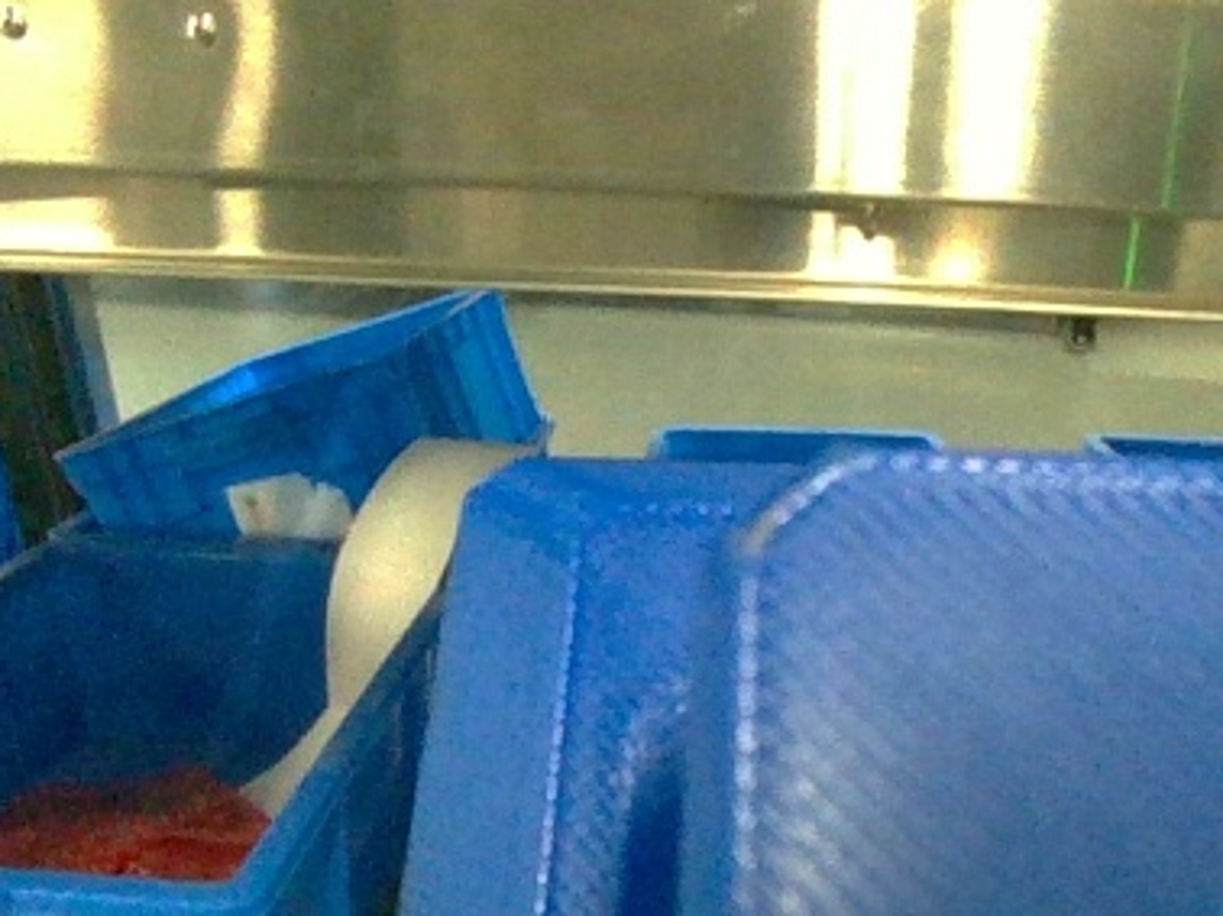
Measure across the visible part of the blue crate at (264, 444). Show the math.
True size ~ 40.6 cm
Edge pixels: (89, 503), (516, 361)
Size in the image = sqrt((516 - 89)**2 + (503 - 361)**2) = 450 px
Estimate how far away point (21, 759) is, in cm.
97.9
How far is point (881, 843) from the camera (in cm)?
6.4
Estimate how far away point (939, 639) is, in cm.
7.0
